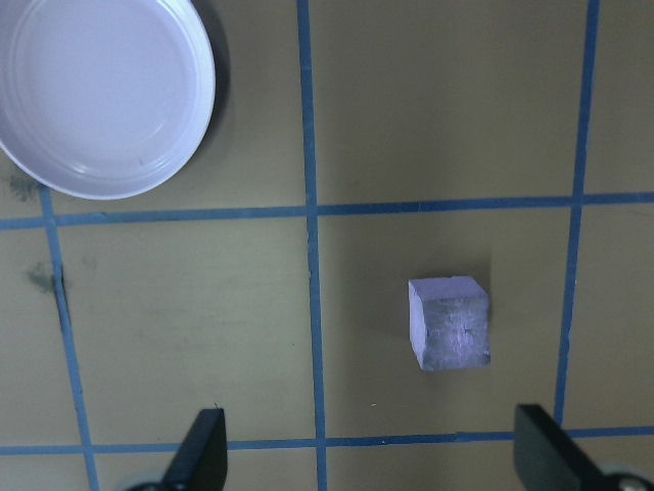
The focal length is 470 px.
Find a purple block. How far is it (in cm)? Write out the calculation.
Location: (448, 307)
Opposite edges: (448, 278), (450, 368)
Span in pixels = √((450 - 448)² + (368 - 278)²) = 90 px
True span ≈ 8.0 cm
Depth = focal length · true span / span in pixels = 470 · 8.0 / 90 = 41.8 cm
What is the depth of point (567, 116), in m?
0.411
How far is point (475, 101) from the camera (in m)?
0.409
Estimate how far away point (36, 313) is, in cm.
45.2
